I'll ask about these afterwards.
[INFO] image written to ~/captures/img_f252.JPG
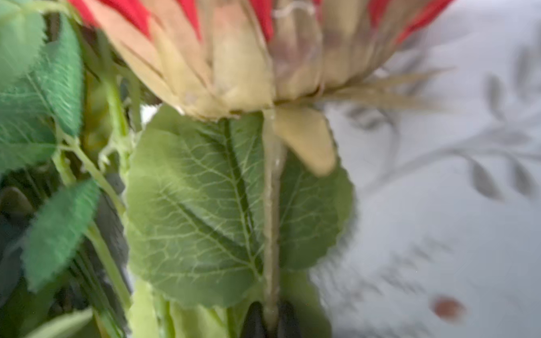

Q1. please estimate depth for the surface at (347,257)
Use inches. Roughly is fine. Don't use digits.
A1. three inches

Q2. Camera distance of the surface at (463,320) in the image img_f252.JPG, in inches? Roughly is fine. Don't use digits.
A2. three inches

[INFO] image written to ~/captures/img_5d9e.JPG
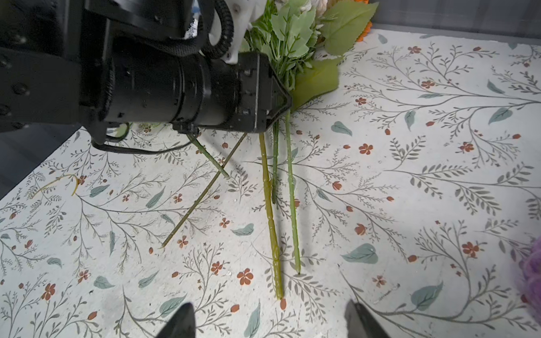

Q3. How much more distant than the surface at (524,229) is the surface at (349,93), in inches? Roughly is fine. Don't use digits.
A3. six inches

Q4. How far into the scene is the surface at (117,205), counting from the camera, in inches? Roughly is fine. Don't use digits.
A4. fifteen inches

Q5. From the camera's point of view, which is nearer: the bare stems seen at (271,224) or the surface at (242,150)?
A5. the bare stems seen at (271,224)

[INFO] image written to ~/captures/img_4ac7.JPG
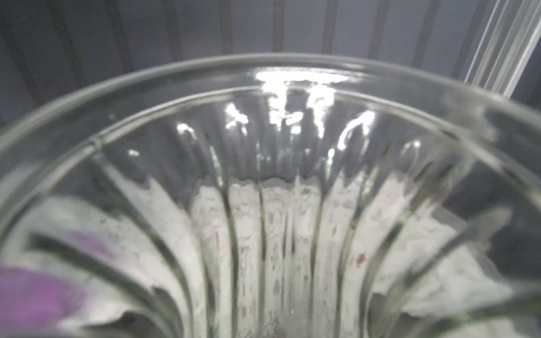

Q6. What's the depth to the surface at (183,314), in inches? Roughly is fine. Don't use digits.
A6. three inches

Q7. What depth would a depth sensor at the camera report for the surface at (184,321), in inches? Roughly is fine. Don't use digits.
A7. three inches

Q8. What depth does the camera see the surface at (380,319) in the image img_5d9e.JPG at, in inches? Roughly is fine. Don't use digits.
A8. nine inches

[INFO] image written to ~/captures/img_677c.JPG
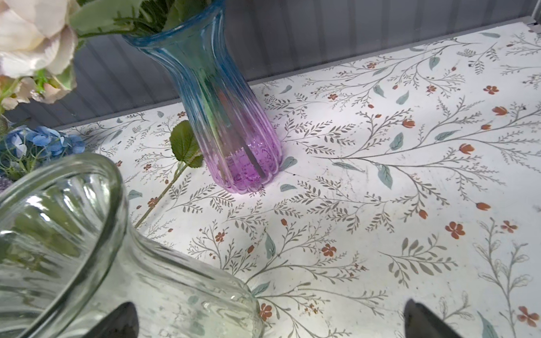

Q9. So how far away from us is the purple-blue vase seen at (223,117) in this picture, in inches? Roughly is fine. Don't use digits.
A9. twelve inches

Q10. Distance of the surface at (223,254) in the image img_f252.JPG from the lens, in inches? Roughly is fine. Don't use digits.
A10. three inches

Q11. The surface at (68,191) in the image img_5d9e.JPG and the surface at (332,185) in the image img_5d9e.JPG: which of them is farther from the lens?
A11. the surface at (68,191) in the image img_5d9e.JPG

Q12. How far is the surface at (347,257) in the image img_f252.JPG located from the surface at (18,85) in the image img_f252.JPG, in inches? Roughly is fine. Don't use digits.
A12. five inches

